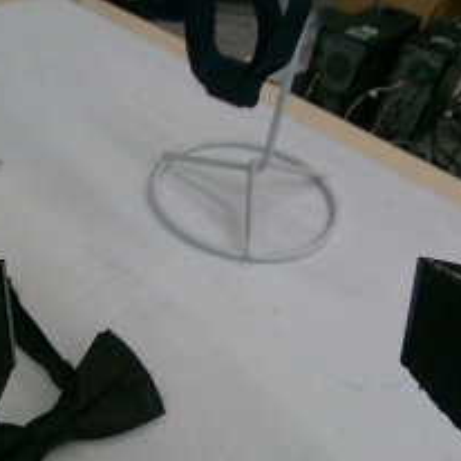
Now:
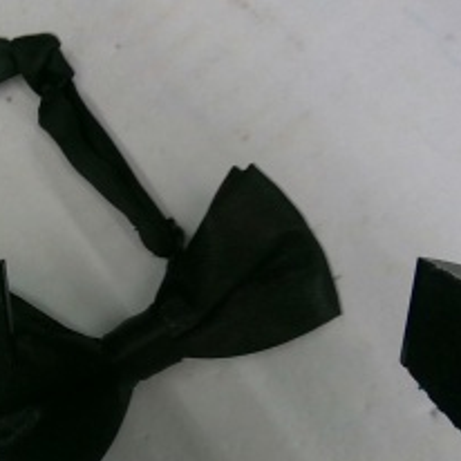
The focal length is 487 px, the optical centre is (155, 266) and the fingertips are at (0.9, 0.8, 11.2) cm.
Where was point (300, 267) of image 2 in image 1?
[138, 384]
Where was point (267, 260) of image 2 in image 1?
[119, 380]
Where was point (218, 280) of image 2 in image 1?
[91, 388]
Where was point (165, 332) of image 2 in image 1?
[62, 417]
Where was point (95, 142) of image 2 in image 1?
[31, 327]
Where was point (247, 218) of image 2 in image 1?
[107, 356]
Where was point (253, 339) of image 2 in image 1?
[113, 424]
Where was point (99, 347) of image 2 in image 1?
[24, 428]
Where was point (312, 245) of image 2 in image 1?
[145, 374]
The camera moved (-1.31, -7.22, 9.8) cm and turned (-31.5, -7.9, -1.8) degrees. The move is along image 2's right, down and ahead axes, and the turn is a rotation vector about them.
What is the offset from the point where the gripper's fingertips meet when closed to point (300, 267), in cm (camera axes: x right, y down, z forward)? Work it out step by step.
In image 1: (138, 384)
Lens distortion: small
Without the rotation = (138, 384) rotated by (31.5, 7.9, 1.8) degrees = (208, 109)
Parallax in y = 109 - 267 = -158 px
Pixels from centre = 109 - 266 = -157 px
Depth = (focal length × move down - pixels from centre × move ahead) / parallax = (487 × (-7.22) - (-157) × 9.8) / (-158) = (-3516.14 - (-1538.6)) / (-158) = -1977.54 / (-158) = 12.5 cm
Right of the camera = (x - centre x) × depth / focal length = (300 - 155) × 12.5 / 487 = 3.7 cm
Down from the camera = (y - centre y) × depth / focal length = (267 - 266) × 12.5 / 487 = 0.0 cm
From the fingertips = (right, down, depth) - fingertips = (3.7, 0.0, 12.5) - (0.9, 0.8, 11.2) = (2.8, -0.8, 1.3) cm
Would closing now pinch that exact spot? maybe
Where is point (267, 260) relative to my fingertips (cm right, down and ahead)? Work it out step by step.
In image 1: (119, 380)
Lens distortion: small
Without the rotation = (119, 380) rotated by (31.5, 7.9, 1.8) degrees = (189, 104)
Parallax in y = 104 - 260 = -156 px
Pixels from centre = 104 - 266 = -162 px
Depth = (focal length × move down - pixels from centre × move ahead) / parallax = (487 × (-7.22) - (-162) × 9.8) / (-156) = (-3516.14 - (-1587.6)) / (-156) = -1928.54 / (-156) = 12.4 cm
Right of the camera = (x - centre x) × depth / focal length = (267 - 155) × 12.4 / 487 = 2.9 cm
Down from the camera = (y - centre y) × depth / focal length = (260 - 266) × 12.4 / 487 = -0.2 cm
From the fingertips = (right, down, depth) - fingertips = (2.9, -0.2, 12.4) - (0.9, 0.8, 11.2) = (2.0, -1.0, 1.2) cm
Would closing now pinch that exact spot? maybe
